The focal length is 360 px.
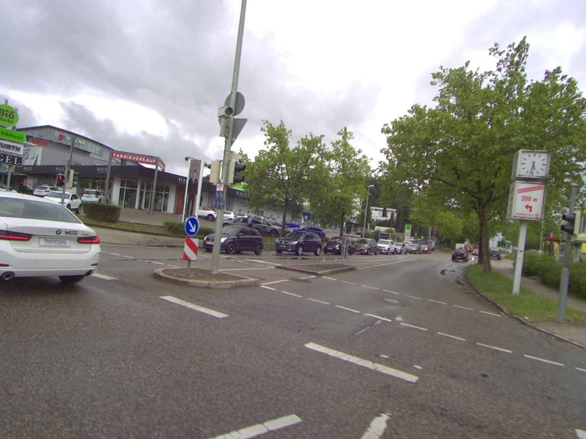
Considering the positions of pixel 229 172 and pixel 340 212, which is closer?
pixel 229 172

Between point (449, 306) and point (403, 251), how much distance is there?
124 feet

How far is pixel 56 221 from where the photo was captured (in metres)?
5.64

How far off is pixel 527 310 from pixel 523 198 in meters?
4.50

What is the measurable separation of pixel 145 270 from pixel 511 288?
1361 cm

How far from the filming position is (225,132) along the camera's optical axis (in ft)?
29.3

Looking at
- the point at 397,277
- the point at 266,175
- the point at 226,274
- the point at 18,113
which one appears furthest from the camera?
the point at 18,113

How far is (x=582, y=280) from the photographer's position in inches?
574

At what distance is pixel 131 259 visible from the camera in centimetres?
1106

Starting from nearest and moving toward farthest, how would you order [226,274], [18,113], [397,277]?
[226,274] < [397,277] < [18,113]

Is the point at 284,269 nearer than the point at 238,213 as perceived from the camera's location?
Yes

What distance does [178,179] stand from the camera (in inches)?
1671

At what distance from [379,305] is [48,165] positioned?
66.8 meters

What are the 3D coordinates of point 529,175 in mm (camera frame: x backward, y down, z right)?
(-13102, -1552, 8625)

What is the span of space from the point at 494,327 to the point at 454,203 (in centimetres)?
2596

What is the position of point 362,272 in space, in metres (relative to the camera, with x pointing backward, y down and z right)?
(-16.42, 2.33, 3.20)

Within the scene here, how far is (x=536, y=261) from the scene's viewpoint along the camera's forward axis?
24432 mm

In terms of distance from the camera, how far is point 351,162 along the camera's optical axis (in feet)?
134

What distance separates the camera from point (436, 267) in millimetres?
27788

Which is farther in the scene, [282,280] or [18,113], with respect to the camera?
[18,113]

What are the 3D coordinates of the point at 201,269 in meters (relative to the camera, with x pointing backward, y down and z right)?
(-9.66, 1.29, -2.44)

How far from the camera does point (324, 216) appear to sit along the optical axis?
38258 millimetres

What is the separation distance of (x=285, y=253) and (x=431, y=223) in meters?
54.9
